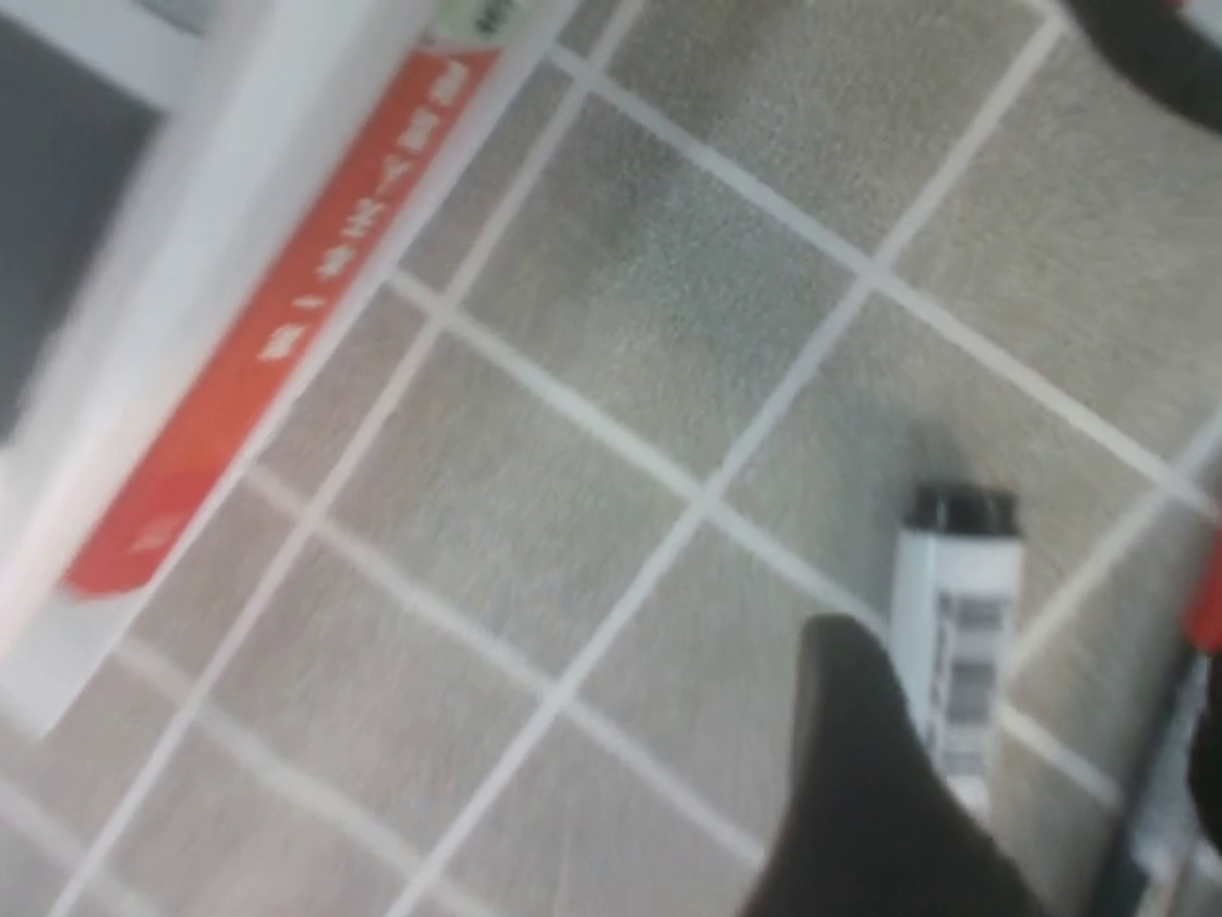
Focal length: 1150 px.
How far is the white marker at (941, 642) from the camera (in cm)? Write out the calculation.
True span ≈ 1.5 cm
Endpoints: (889, 635), (1000, 651)
Span in pixels = √((1000 − 889)² + (651 − 635)²) = 112 px
Distance = focal length × true span ÷ span in pixels = 1150 × 1.5 ÷ 112 = 15.4 cm
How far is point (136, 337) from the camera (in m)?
0.151
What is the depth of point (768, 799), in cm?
17.6
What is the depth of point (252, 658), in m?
0.192
